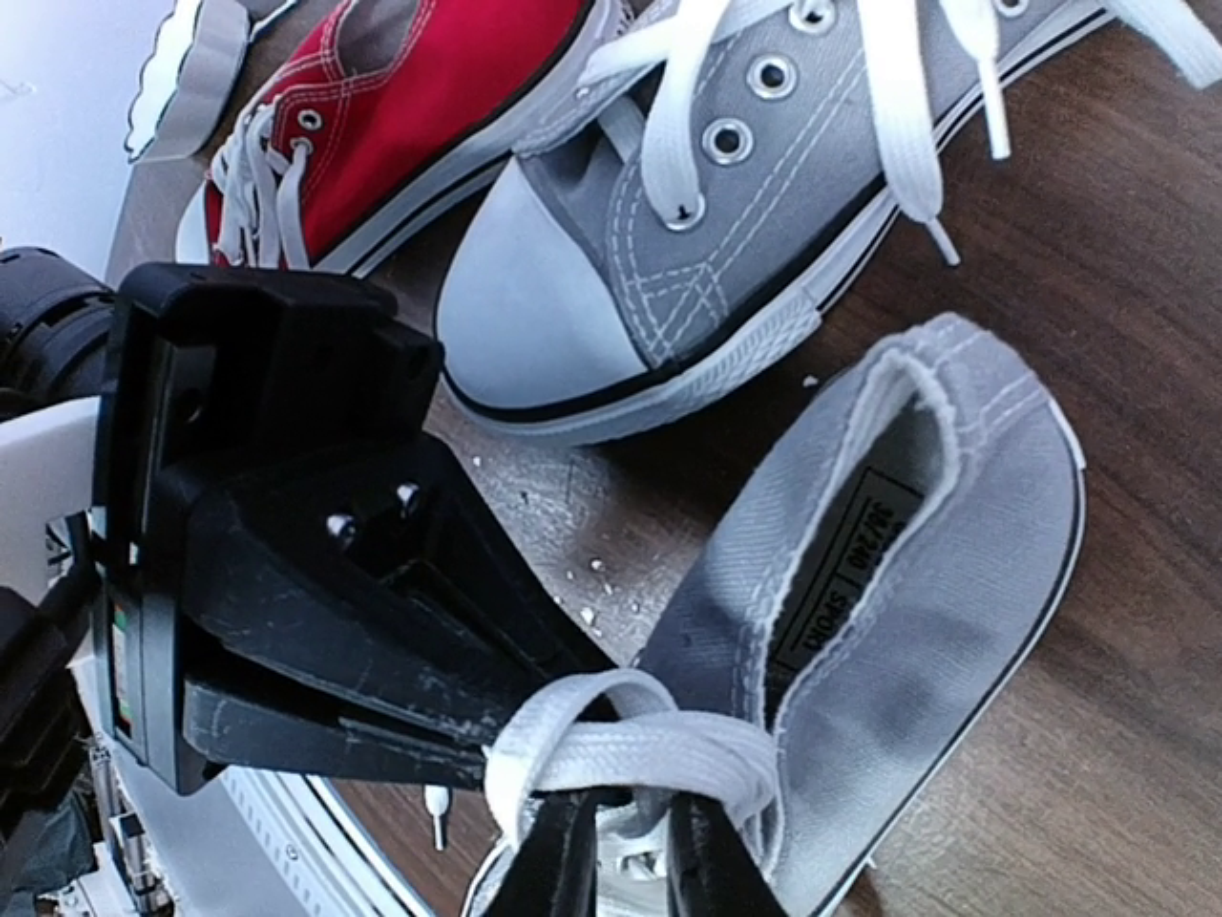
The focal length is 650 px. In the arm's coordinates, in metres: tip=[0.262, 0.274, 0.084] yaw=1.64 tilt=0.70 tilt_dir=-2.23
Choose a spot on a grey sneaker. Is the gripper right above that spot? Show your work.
Grey sneaker: at (676, 228)
Going straight down, the gripper lands at: (784, 676)
Gap right in the image ≈ -0.003 m
Gap up in the image ≈ 0.098 m
Image right, in the arm's axes = (cos(yaw), sin(yaw)) = (cos(1.64), sin(1.64)) = (-0.069, 0.998)
Image up, in the arm's axes = (-sin(yaw), cos(yaw)) = (-0.998, -0.069)
Move = gap right * image right + gap up * image up = -0.003 * (-0.069, 0.998) + 0.098 * (-0.998, -0.069) = (-0.098, -0.010) m
Goal = tip + move = (0.262, 0.274) + (-0.098, -0.010) = (0.164, 0.264) m
Distance to move = sqrt((-0.098)^2 + (-0.010)^2) = 0.099 m
Lined up (within 0.02 m)? 0.099 >= 0.02, so no
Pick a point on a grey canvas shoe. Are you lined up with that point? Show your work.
Grey canvas shoe: at (884, 572)
Going straight down, the gripper lands at: (784, 676)
Gap right in the image ≈ 0.035 m
Gap up in the image ≈ 0.036 m
Image right, in the arm's axes = (cos(yaw), sin(yaw)) = (cos(1.64), sin(1.64)) = (-0.069, 0.998)
Image up, in the arm's axes = (-sin(yaw), cos(yaw)) = (-0.998, -0.069)
Move = gap right * image right + gap up * image up = 0.035 * (-0.069, 0.998) + 0.036 * (-0.998, -0.069) = (-0.038, 0.032) m
Goal = tip + move = (0.262, 0.274) + (-0.038, 0.032) = (0.224, 0.306) m
Distance to move = sqrt((-0.038)^2 + 0.032^2) = 0.050 m
Lined up (within 0.02 m)? 0.050 >= 0.02, so no
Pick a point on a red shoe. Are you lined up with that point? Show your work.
Red shoe: at (401, 106)
Going straight down, the gripper lands at: (784, 676)
Gap right in the image ≈ -0.094 m
Gap up in the image ≈ 0.164 m
Image right, in the arm's axes = (cos(yaw), sin(yaw)) = (cos(1.64), sin(1.64)) = (-0.069, 0.998)
Image up, in the arm's axes = (-sin(yaw), cos(yaw)) = (-0.998, -0.069)
Move = gap right * image right + gap up * image up = -0.094 * (-0.069, 0.998) + 0.164 * (-0.998, -0.069) = (-0.157, -0.105) m
Goal = tip + move = (0.262, 0.274) + (-0.157, -0.105) = (0.105, 0.169) m
Distance to move = sqrt((-0.157)^2 + (-0.105)^2) = 0.189 m
Lined up (within 0.02 m)? 0.189 >= 0.02, so no
